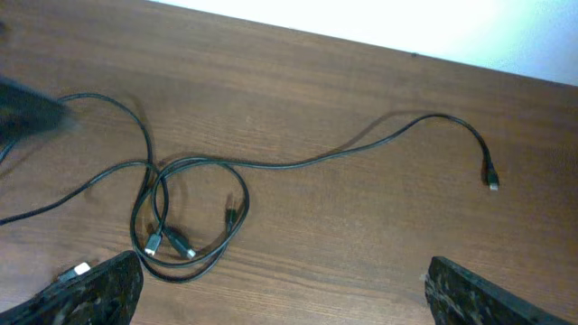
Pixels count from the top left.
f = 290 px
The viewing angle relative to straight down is 23 degrees.
